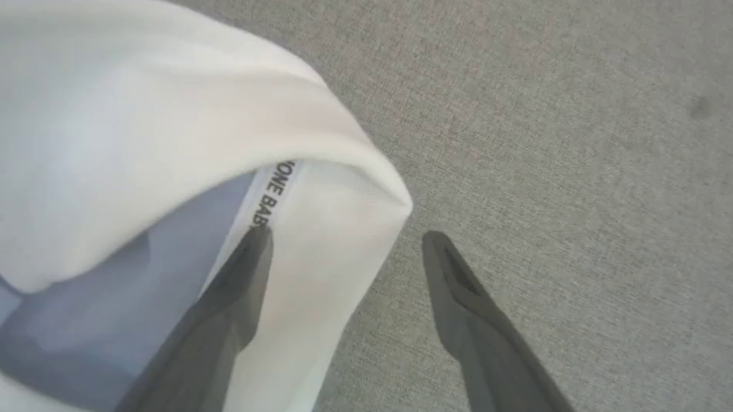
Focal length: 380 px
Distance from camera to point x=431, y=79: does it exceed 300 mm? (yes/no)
No.

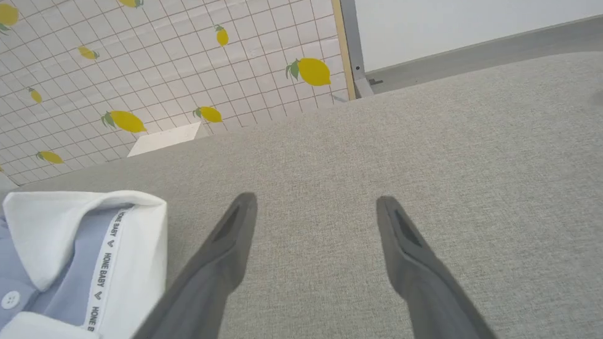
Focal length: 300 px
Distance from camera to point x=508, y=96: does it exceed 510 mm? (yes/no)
No.

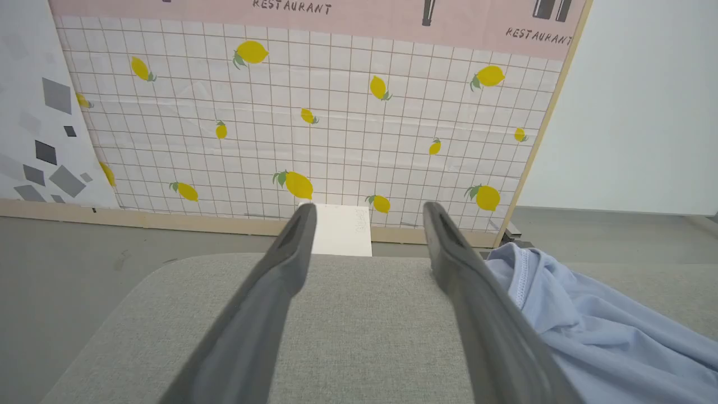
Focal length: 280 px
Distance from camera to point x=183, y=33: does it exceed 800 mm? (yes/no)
No.

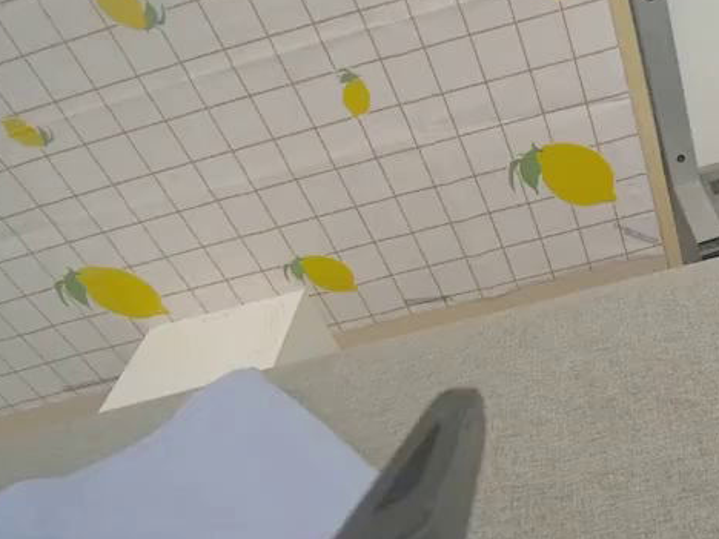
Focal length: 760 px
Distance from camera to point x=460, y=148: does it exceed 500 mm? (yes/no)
Yes.

